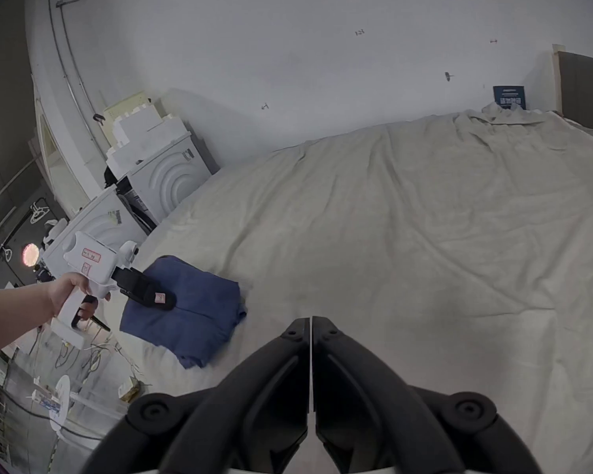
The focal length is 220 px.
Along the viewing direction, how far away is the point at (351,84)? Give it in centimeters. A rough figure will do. Roughly 89 centimetres.
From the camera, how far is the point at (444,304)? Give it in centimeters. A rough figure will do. Roughly 26 centimetres.
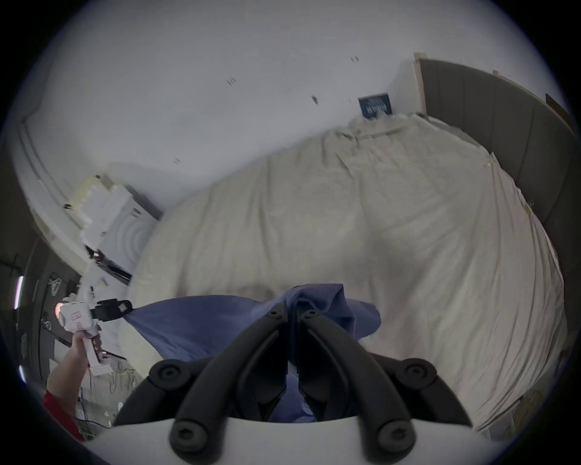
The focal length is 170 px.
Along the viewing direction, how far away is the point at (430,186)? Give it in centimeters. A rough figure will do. Roughly 34 centimetres.
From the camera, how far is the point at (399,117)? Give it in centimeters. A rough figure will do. Roughly 59 centimetres.
